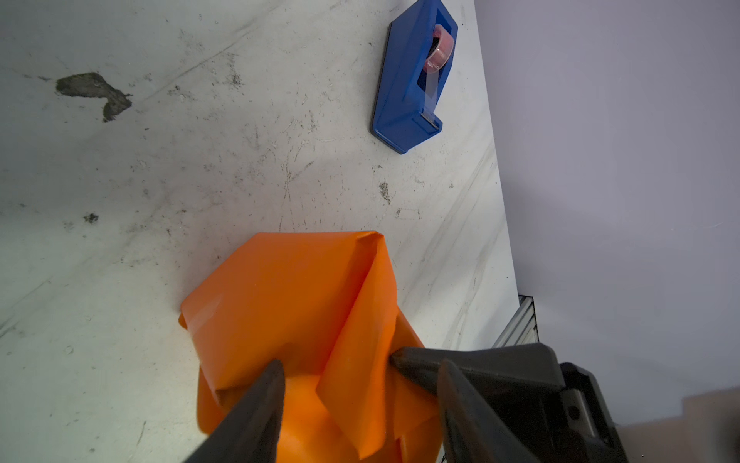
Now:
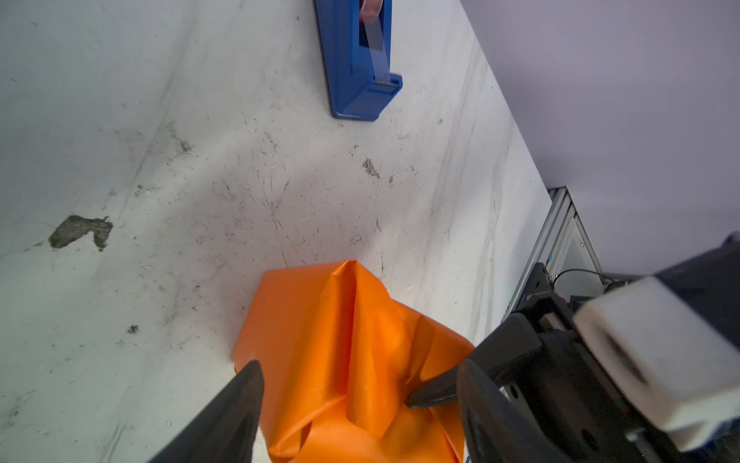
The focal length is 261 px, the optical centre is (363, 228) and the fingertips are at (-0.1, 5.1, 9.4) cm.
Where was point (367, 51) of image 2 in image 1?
[421, 91]
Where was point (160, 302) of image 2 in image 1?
[137, 205]
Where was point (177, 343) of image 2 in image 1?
[130, 259]
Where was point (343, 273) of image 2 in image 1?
[364, 242]
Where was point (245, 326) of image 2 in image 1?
[211, 277]
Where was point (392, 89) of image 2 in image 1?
[431, 130]
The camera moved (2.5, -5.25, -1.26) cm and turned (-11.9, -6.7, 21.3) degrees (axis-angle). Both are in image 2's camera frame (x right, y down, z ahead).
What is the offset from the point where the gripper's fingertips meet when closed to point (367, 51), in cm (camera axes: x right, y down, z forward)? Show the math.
Match in image 1: (421, 91)
Lens distortion: small
Corrected for the turn = (421, 91) rotated by (11.9, 6.7, -21.3) degrees = (389, -12)
Disparity in y = -12 - 51 = -63 px
Pixels from centre = -12 - 228 = -240 px
Depth = (focal length * move down - pixels from centre * move ahead) / disparity = (261 * (-5.25) - (-240) * (-1.26)) / (-63) = (-1370.25 - 302.4) / (-63) = -1672.65 / (-63) = 26.6 cm
Right of the camera: about 0.4 cm
Down from the camera: about -16.9 cm
Offset = (right, down, depth) - fingertips = (0.4, -16.9, 26.6) - (-0.1, 5.1, 9.4) = (0.5, -22.0, 17.2) cm
Would closing now pinch that exact spot? no
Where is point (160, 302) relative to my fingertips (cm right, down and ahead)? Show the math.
Match in image 1: (137, 205)
Lens distortion: small, but non-square pixels can throw off triangulation
Depth by eye: about 20.2 cm
Right of the camera: about -15.7 cm
Down from the camera: about 5.4 cm
Offset = (right, down, depth) - fingertips = (-15.7, 5.4, 20.2) - (-0.1, 5.1, 9.4) = (-15.6, 0.3, 10.8) cm
Would closing now pinch that exact spot? no
